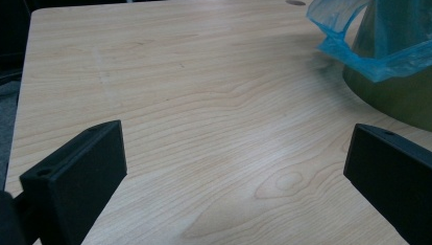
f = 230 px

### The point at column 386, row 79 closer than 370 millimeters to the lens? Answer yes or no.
Yes

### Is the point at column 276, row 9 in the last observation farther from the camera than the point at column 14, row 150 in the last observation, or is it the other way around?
The point at column 276, row 9 in the last observation

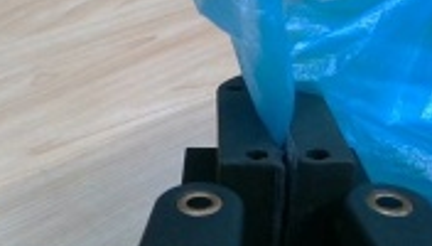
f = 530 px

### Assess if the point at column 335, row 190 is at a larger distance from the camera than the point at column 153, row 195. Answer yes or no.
No

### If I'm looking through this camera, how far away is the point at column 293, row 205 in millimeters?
About 80 millimeters

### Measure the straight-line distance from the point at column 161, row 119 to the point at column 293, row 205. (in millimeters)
About 309 millimeters

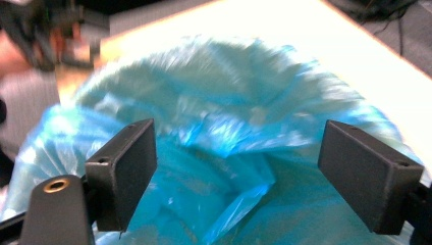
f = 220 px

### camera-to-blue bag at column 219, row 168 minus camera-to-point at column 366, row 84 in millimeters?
About -176 millimeters

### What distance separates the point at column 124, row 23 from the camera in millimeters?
About 1330 millimeters

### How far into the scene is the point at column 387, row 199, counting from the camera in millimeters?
About 66 millimeters

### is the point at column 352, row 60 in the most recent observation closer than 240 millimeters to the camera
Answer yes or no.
No

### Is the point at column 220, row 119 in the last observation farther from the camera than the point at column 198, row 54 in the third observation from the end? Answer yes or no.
No

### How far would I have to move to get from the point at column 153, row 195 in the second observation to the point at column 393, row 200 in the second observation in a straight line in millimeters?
About 275 millimeters

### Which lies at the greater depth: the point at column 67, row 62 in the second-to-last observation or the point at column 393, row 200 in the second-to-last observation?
The point at column 67, row 62 in the second-to-last observation

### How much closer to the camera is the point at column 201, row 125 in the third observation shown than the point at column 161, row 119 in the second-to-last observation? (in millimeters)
187 millimeters

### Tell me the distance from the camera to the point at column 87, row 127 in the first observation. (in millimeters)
About 202 millimeters

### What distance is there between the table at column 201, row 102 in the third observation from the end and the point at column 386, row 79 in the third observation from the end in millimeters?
About 194 millimeters

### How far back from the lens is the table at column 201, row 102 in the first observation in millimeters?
About 240 millimeters

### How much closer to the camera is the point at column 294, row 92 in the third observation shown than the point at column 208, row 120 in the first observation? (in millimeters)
56 millimeters

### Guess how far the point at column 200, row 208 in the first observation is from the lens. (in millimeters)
About 155 millimeters

